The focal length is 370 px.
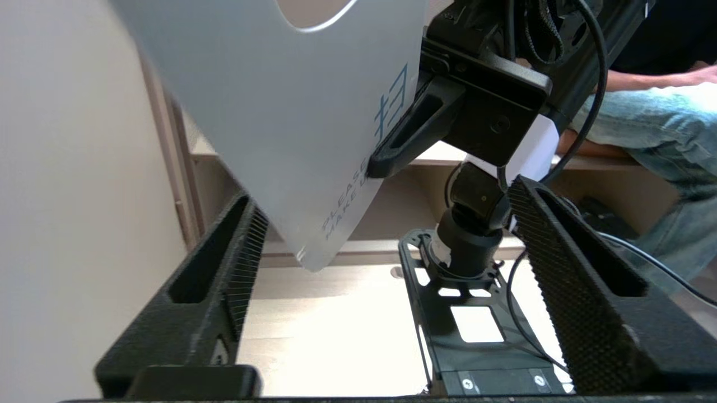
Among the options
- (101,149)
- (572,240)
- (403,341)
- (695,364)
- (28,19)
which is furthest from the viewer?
(403,341)

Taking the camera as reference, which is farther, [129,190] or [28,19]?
[129,190]

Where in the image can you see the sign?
(269, 112)

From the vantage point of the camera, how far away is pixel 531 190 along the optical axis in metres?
0.117

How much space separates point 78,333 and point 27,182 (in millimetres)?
203

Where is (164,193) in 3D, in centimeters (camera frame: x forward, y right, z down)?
(79.8, -42.3, -2.8)

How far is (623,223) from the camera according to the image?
1.344m

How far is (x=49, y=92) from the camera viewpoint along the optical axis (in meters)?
0.423

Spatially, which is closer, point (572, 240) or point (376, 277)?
point (572, 240)

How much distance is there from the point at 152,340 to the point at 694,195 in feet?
4.197

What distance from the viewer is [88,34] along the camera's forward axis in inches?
20.10

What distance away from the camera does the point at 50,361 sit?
0.406 meters

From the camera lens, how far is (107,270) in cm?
54.1

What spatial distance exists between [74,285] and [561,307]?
1.807ft

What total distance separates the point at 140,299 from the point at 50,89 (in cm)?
38.1

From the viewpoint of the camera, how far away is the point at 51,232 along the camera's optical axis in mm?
415

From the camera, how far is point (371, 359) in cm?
102.3

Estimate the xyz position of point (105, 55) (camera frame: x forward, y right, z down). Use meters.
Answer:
(0.555, -0.385, -0.230)
